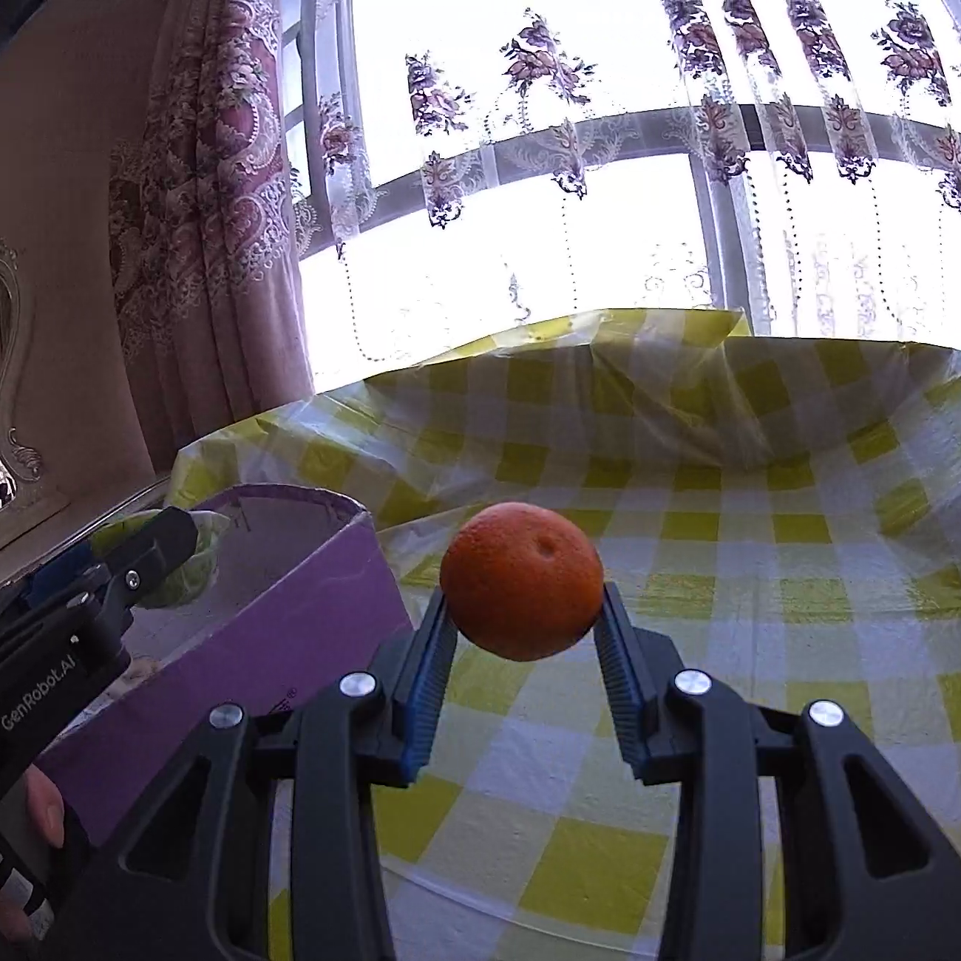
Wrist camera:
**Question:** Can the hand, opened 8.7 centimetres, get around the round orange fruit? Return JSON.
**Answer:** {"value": true}

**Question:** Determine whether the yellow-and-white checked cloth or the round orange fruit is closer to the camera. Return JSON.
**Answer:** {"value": "round orange fruit"}

